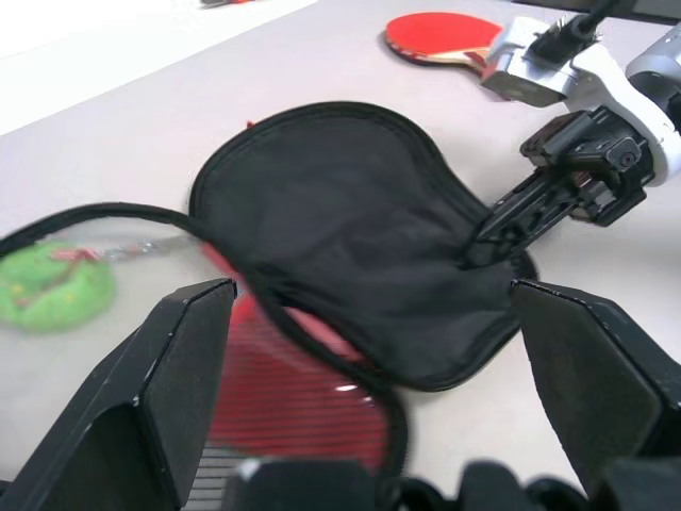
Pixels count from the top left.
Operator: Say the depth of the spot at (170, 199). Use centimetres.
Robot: 32.2 cm, roughly.
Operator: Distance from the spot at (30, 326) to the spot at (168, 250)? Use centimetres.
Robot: Roughly 9.0 cm in a straight line.
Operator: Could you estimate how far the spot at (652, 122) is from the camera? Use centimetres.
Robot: Close to 20.7 cm.
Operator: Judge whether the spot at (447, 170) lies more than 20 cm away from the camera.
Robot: Yes
